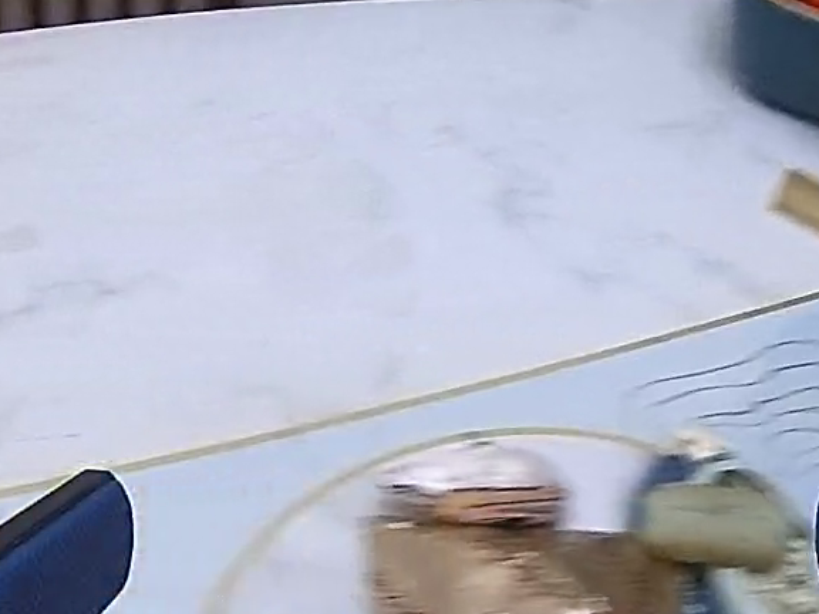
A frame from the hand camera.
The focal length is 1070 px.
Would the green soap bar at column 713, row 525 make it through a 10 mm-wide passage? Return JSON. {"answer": false}
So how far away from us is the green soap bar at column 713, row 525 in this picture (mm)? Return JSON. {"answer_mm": 334}
